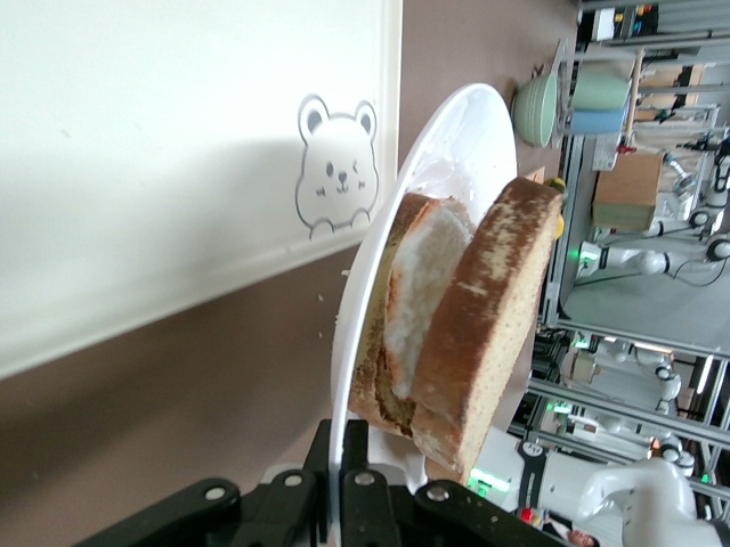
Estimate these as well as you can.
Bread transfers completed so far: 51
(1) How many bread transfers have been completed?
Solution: 51 transfers
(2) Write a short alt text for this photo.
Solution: A gripper holds the edge of a white dish of bread in a robotics workspace.
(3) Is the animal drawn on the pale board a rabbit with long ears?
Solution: No, its ears are short and round, like a bear's.
(4) What depth does the camera see the spot at 322,298 at? Use cm.
Solution: It's 35.5 cm away.
(5) What's the distance from my viewpoint to the point at 456,137? Use cm.
Solution: 20.4 cm or so.
(6) What's the distance to the spot at 80,277 from the camera position? Use cm.
Solution: Depth: 18.9 cm.
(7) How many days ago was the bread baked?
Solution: The photo can't show that.
(8) What distance is the spot at 245,127 from the camera at? Use cm.
Solution: Estimated at 25.5 cm.
